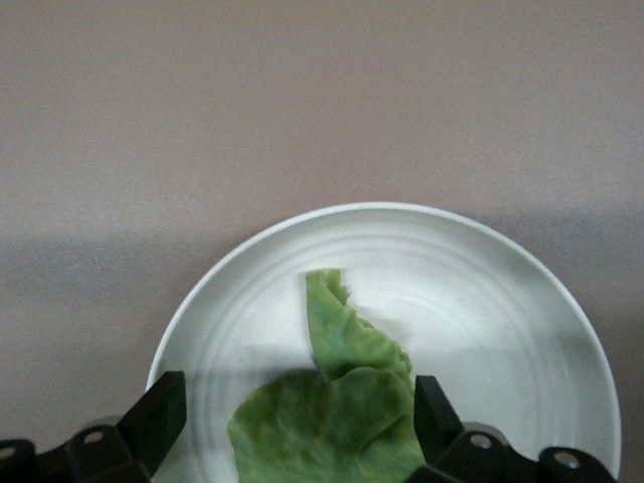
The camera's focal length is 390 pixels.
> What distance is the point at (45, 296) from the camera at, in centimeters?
That's 19.0 cm.
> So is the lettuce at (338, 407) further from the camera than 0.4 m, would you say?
nope
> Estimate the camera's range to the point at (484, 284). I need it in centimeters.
Around 17.0 cm.
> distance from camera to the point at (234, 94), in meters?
0.183 m from the camera.
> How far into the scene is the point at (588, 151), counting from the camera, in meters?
Estimated at 0.178 m.
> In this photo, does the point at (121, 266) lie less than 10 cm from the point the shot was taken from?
nope
